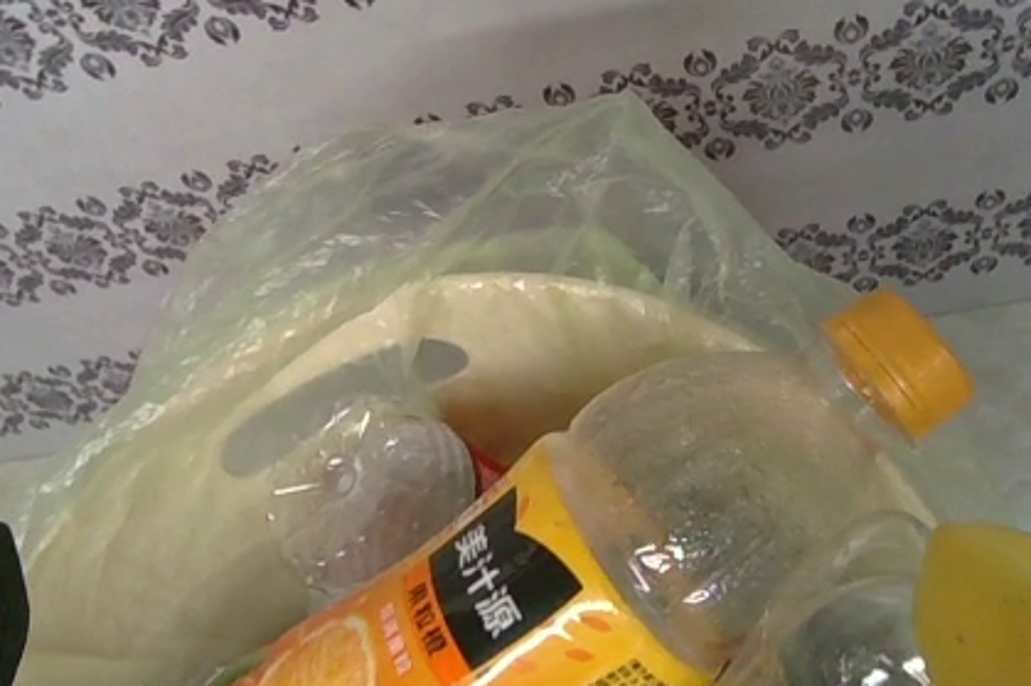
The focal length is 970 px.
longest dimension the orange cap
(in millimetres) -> 31
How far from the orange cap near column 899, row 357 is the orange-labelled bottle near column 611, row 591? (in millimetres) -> 81
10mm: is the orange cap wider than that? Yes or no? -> Yes.
